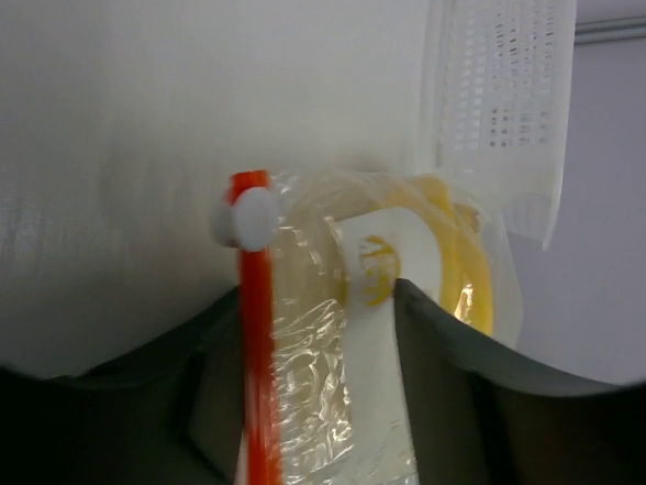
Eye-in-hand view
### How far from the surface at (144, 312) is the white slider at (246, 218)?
3.6 cm.

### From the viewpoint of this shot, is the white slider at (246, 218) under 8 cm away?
No.

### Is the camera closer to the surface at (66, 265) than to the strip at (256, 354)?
Yes.

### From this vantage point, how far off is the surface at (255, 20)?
14.1 cm.

